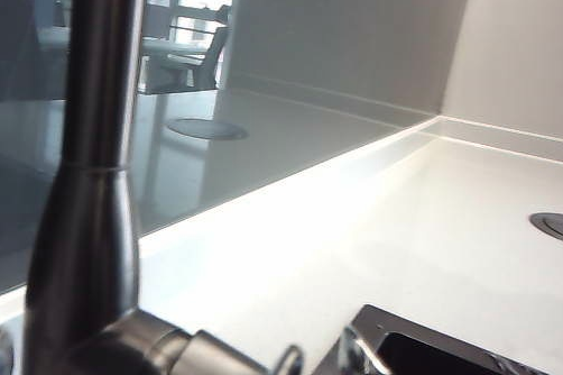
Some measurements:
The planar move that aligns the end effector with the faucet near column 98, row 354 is 3 centimetres to the left and 7 centimetres down.
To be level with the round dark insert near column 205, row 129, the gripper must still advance 28 centimetres.
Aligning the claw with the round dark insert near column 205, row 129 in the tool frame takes 1 centimetre to the left and 10 centimetres down.
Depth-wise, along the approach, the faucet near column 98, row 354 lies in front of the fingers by 5 centimetres.
